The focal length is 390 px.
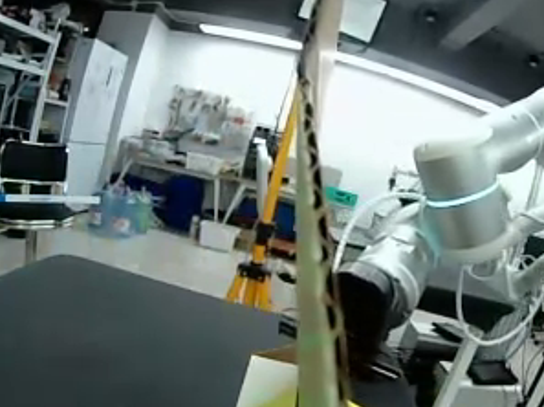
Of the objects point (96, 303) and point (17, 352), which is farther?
point (96, 303)

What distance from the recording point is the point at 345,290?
356mm

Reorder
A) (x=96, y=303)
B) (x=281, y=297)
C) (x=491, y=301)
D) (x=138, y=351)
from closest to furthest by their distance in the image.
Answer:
(x=138, y=351) → (x=96, y=303) → (x=491, y=301) → (x=281, y=297)

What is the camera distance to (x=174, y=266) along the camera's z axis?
3188 millimetres

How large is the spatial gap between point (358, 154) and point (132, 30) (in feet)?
10.868

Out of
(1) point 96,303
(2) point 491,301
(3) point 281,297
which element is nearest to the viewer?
(1) point 96,303

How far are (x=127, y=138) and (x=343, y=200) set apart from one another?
9.075 feet

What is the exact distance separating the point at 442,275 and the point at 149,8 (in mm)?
4807

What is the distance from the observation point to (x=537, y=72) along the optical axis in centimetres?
413.3

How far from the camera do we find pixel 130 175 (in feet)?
15.063

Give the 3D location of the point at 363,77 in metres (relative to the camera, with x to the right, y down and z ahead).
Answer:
(1.126, -1.623, 4.666)

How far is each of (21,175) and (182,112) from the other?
359.7cm

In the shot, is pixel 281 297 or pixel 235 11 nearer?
pixel 281 297

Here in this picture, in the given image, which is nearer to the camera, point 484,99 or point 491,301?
point 491,301

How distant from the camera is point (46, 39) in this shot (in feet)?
9.371

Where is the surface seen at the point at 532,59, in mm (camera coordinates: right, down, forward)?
(3317, -2026, 4008)

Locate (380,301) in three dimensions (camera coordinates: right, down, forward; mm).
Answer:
(100, 90, 342)

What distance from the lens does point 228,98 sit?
4886 mm

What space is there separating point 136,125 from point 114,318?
4.686 meters

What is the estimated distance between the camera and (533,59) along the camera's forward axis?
3.990 metres

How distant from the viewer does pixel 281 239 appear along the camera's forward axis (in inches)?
178.53

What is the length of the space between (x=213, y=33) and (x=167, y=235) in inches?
109.13

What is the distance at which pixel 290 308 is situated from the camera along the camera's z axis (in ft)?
7.187
